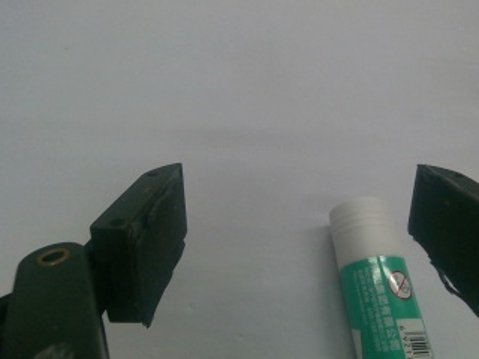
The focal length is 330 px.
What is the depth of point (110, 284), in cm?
7.1
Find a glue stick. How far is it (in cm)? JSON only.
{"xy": [385, 316], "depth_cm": 11.1}
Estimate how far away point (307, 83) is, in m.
0.209
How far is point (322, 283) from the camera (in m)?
0.138
